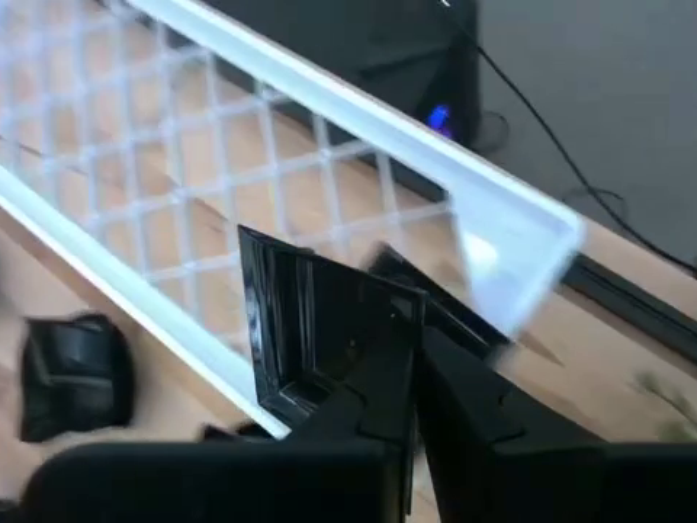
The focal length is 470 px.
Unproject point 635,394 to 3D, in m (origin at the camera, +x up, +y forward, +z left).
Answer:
(-0.085, 0.294, -0.184)

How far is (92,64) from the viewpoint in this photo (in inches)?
9.97

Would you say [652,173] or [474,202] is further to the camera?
[652,173]

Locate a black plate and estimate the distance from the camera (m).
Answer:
[302,327], 0.149 m

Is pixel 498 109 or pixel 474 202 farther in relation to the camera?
pixel 498 109

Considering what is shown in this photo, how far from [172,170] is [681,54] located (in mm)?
1276

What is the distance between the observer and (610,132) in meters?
1.090

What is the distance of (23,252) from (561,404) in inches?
18.49

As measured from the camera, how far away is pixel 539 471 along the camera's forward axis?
45 mm

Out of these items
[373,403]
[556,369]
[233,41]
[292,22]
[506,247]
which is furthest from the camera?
[292,22]

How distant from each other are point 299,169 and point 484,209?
84mm

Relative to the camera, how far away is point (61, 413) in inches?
14.55

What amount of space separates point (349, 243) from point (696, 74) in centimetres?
124.1

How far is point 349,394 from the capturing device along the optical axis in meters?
0.072

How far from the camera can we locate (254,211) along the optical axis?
8.73 inches

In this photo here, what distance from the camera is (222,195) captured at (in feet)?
0.745

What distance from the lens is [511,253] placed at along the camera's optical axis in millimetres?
187

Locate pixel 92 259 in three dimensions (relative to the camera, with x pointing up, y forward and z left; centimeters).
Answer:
(0.1, 24.1, 12.8)
